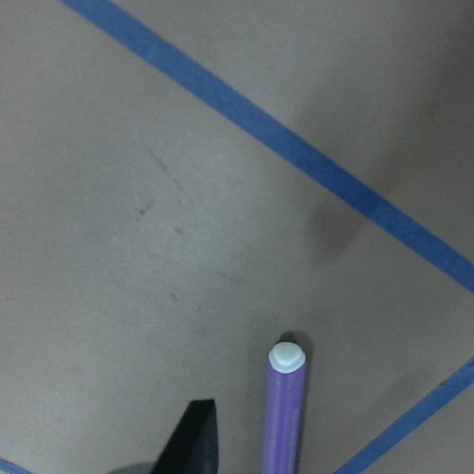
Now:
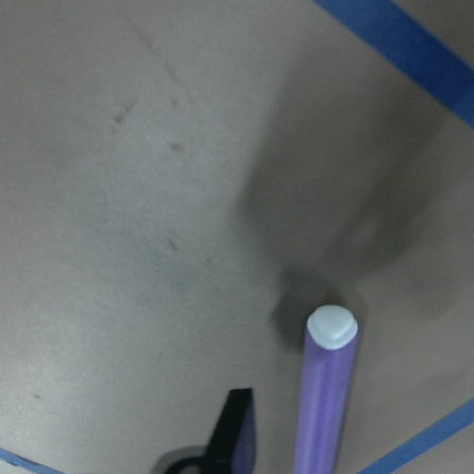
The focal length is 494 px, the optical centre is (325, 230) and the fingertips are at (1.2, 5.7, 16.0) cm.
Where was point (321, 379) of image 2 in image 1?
[279, 399]
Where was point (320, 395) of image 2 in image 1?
[279, 412]
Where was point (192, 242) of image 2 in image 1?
[187, 295]
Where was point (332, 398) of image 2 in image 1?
[288, 415]
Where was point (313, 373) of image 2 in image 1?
[274, 394]
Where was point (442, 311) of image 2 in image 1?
[366, 348]
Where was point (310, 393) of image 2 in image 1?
[272, 410]
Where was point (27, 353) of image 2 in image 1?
[56, 381]
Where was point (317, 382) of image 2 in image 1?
[277, 402]
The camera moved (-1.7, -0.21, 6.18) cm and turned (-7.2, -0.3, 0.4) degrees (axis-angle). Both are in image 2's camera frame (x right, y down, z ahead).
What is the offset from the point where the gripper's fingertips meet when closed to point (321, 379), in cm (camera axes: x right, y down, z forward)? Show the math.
In image 1: (279, 399)
Lens distortion: small
With the camera's turn undone = (279, 399) rotated by (7.2, 0.3, -0.4) degrees = (284, 332)
Shift in y = 332 - 379 = -47 px
Pixels from centre = 332 - 230 = 102 px
Depth = (focal length * move down - pixels from centre * move ahead) / shift = (494 * (-0.21) - 102 * 6.18) / (-47) = (-103.74 - 630.36) / (-47) = -734.1 / (-47) = 15.6 cm
Right of the camera = (x - centre x) * depth / focal length = (321 - 325) * 15.6 / 494 = -0.1 cm
Down from the camera = (y - centre y) * depth / focal length = (379 - 230) * 15.6 / 494 = 4.7 cm
From the fingertips = (right, down, depth) - fingertips = (-0.1, 4.7, 15.6) - (1.2, 5.7, 16.0) = (-1.3, -1.0, -0.4) cm
Between the fingers? maybe
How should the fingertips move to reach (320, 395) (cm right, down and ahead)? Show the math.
In image 1: (279, 412)
Lens distortion: small
With the camera's turn undone = (279, 412) rotated by (7.2, 0.3, -0.4) degrees = (284, 345)
Shift in y = 345 - 395 = -50 px
Pixels from centre = 345 - 230 = 115 px
Depth = (focal length * move down - pixels from centre * move ahead) / shift = (494 * (-0.21) - 115 * 6.18) / (-50) = (-103.74 - 710.7) / (-50) = -814.44 / (-50) = 16.3 cm
Right of the camera = (x - centre x) * depth / focal length = (320 - 325) * 16.3 / 494 = -0.2 cm
Down from the camera = (y - centre y) * depth / focal length = (395 - 230) * 16.3 / 494 = 5.4 cm
From the fingertips = (right, down, depth) - fingertips = (-0.2, 5.4, 16.3) - (1.2, 5.7, 16.0) = (-1.4, -0.3, 0.3) cm
Between the fingers? yes
